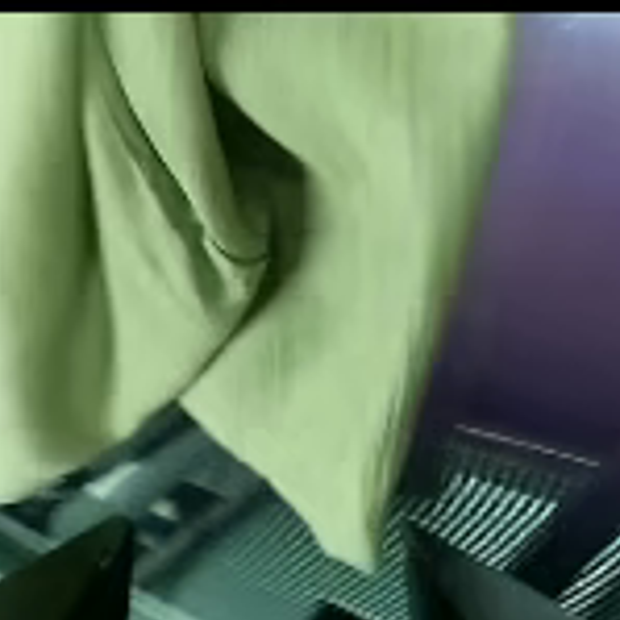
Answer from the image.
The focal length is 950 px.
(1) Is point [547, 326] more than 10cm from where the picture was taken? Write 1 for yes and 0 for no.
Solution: 1
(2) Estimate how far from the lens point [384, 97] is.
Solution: Maybe 18.9cm.
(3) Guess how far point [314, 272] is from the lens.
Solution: I'd estimate 22.1cm.
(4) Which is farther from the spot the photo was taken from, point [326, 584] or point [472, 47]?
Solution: Point [326, 584], I'd say.
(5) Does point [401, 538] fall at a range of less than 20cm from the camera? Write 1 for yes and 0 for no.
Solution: 0
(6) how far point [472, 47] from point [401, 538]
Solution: Around 13.0cm.
